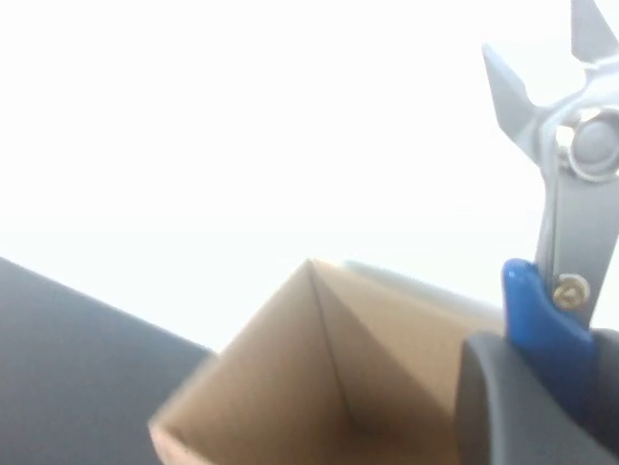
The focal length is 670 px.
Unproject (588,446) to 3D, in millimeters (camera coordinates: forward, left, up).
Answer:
(77, -32, -24)

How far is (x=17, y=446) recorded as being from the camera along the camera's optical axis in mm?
581

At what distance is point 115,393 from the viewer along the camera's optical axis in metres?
0.611

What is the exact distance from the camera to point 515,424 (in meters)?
0.083

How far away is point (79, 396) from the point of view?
616mm

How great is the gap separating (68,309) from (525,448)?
64.5 cm

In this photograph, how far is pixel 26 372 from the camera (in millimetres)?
644

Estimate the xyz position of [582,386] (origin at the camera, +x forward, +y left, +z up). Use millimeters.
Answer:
(98, -39, -22)

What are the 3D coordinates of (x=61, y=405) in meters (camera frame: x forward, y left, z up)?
(0.613, 0.230, -0.161)

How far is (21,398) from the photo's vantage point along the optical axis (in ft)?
2.064

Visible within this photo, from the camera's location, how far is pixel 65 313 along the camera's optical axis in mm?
660

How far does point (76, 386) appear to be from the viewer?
0.623 meters

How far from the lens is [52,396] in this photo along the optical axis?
0.621 meters
